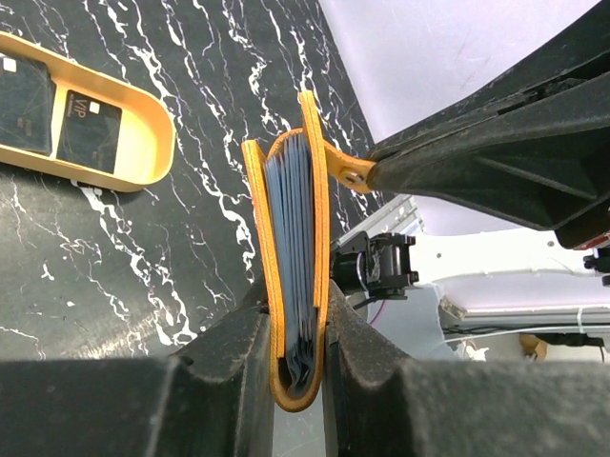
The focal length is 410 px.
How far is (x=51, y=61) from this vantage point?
37.3 cm

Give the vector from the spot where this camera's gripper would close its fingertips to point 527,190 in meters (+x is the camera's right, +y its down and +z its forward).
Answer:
(0.090, -0.034, 0.012)

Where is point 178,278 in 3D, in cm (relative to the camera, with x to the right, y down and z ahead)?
(-14.0, 5.6, 45.7)

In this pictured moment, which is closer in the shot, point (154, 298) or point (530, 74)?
point (530, 74)

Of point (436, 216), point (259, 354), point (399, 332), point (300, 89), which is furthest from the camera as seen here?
point (436, 216)

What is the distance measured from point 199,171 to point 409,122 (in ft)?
1.426

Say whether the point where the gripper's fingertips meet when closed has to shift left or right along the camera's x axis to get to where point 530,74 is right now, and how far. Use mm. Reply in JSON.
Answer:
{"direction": "right", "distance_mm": 74}

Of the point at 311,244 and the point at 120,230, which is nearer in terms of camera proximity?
the point at 311,244

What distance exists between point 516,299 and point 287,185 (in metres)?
0.808

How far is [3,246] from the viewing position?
349 millimetres

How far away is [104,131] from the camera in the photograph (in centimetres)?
42.3

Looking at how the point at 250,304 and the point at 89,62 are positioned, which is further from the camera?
the point at 89,62

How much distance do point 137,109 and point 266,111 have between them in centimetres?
20.5

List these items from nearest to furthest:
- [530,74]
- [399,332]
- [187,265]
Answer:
1. [530,74]
2. [187,265]
3. [399,332]

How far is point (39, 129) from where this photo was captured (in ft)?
1.184

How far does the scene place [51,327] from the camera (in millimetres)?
363

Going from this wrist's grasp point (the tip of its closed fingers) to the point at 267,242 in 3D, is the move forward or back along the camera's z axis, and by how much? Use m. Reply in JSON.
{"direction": "back", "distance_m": 0.044}

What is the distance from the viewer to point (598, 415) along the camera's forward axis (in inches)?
1.18

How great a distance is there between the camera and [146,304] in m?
0.426

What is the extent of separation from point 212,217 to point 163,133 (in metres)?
0.114

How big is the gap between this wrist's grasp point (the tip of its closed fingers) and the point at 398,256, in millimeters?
399

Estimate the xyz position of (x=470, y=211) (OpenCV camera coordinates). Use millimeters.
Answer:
(315, -32, 782)

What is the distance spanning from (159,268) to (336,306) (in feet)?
1.231

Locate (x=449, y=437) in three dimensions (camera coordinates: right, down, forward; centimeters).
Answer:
(1.0, 1.5, 2.9)

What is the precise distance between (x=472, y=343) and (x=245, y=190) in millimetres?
632

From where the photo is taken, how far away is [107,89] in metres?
0.416

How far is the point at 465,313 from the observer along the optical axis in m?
0.844
